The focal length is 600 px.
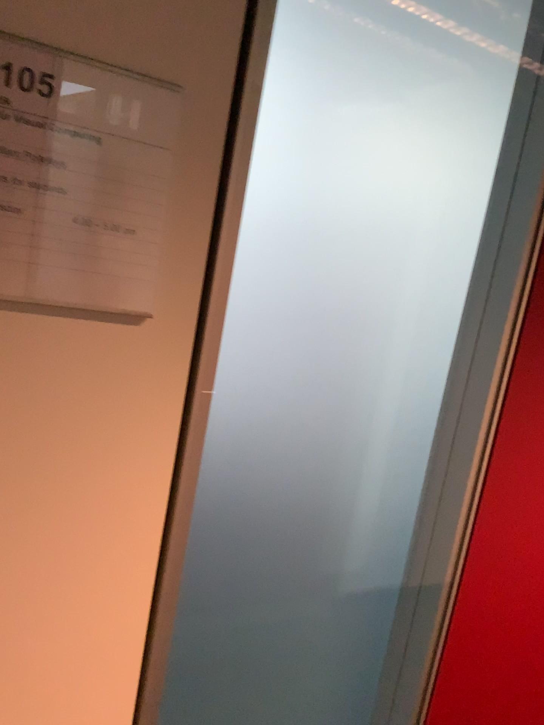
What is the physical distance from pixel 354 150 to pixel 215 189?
0.26 meters

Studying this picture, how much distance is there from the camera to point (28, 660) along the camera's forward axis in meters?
0.62

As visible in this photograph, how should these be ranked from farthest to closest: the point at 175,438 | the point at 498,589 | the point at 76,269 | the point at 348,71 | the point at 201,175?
the point at 498,589 → the point at 348,71 → the point at 175,438 → the point at 201,175 → the point at 76,269

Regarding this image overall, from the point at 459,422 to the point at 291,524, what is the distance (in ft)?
0.95

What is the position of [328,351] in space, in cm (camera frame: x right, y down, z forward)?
(8, 0, 83)

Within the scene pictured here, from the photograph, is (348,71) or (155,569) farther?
(348,71)

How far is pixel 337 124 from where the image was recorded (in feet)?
2.49

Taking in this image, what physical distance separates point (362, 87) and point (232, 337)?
1.17ft

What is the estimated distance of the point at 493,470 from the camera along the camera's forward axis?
35.7 inches

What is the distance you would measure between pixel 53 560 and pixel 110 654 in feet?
0.46

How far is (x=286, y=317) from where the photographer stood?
31.1 inches

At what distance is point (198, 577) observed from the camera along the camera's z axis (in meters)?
0.81

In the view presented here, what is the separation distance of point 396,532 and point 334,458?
0.65 feet

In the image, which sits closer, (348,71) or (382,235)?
(348,71)

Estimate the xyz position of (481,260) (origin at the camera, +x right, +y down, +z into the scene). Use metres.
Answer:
(0.31, -0.14, 0.88)

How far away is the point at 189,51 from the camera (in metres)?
0.56

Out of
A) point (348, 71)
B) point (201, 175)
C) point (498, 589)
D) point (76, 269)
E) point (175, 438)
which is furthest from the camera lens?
point (498, 589)

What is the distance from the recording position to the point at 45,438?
57 centimetres

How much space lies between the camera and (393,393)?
0.92 m

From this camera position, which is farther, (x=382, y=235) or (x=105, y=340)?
(x=382, y=235)

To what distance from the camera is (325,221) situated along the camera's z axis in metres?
0.79

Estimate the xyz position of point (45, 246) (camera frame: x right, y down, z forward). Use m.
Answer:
(-0.20, -0.09, 0.53)

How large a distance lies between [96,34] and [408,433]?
690mm
